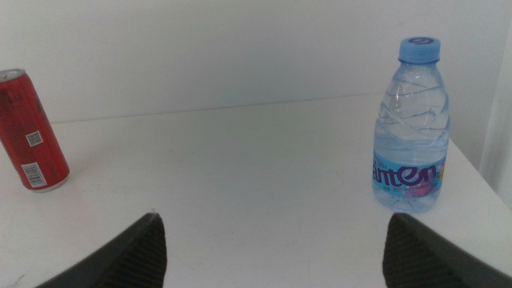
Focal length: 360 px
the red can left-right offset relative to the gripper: Left 27.4 centimetres.
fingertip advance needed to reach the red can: 29.9 centimetres.
